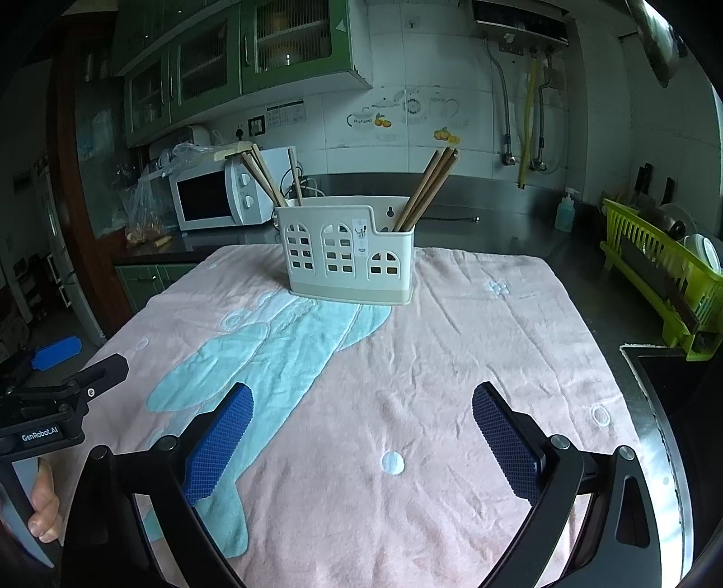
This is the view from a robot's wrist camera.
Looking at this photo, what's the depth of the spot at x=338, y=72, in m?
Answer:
0.578
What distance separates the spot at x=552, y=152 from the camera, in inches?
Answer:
29.9
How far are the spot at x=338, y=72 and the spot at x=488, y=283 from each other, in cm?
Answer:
69.9
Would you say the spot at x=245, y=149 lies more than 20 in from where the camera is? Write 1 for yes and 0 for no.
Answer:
1
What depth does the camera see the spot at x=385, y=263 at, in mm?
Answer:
369
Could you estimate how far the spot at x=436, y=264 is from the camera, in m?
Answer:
0.501
